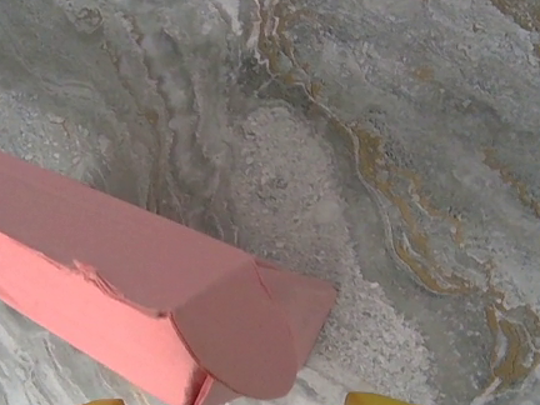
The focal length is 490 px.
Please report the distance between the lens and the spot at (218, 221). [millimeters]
246 mm
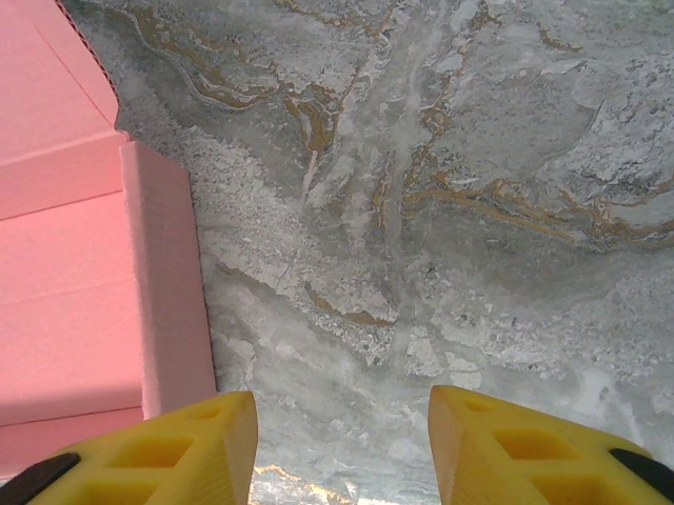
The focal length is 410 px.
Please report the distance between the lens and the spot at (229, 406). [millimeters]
82 mm
